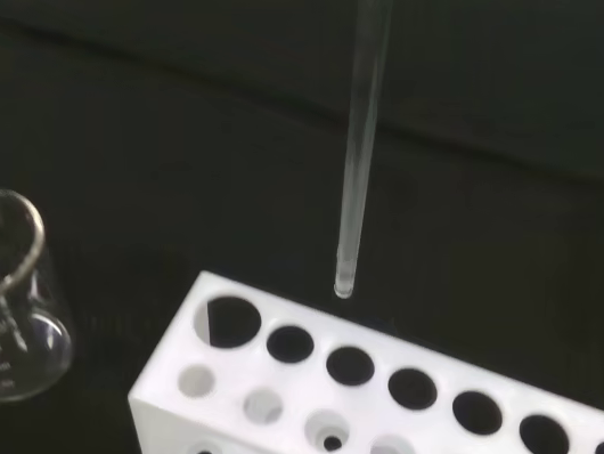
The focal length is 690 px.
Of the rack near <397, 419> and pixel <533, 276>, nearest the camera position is the rack near <397, 419>.
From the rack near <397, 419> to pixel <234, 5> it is 454 millimeters.
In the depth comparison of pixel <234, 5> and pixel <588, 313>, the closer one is pixel <588, 313>.
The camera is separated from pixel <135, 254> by 445 millimeters.
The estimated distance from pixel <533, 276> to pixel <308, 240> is 149 millimeters.
